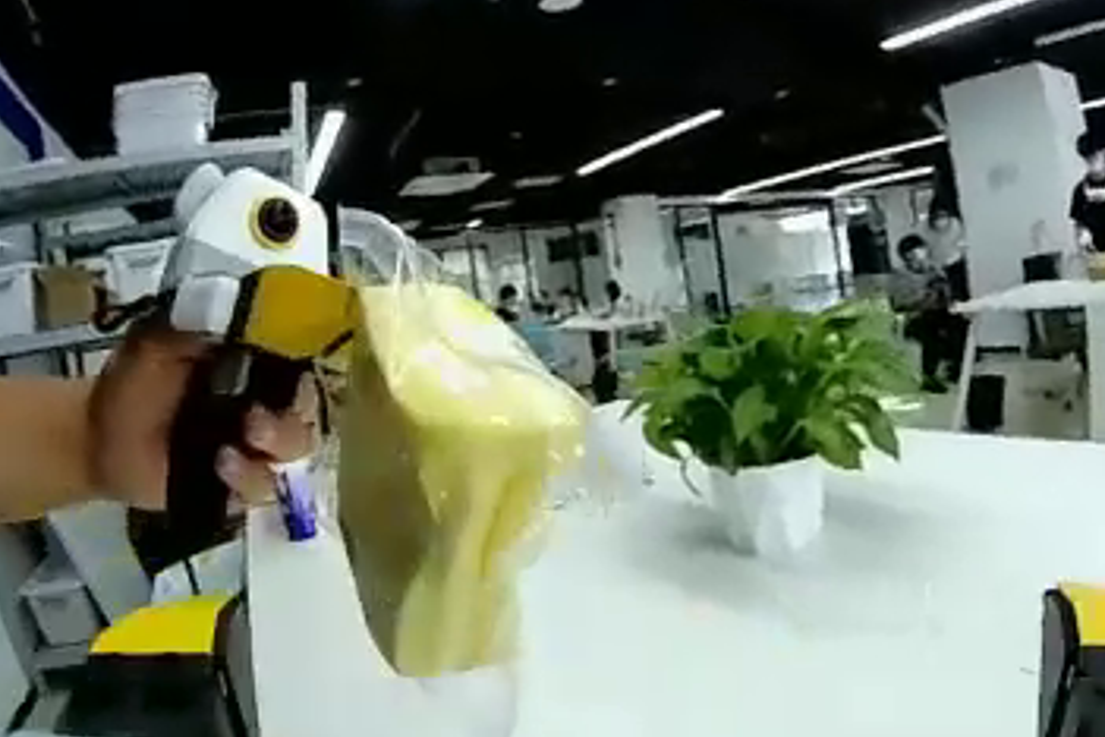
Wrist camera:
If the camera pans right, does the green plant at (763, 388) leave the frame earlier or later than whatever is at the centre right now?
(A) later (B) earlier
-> A
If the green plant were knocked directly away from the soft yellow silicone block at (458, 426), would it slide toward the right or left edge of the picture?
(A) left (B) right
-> B
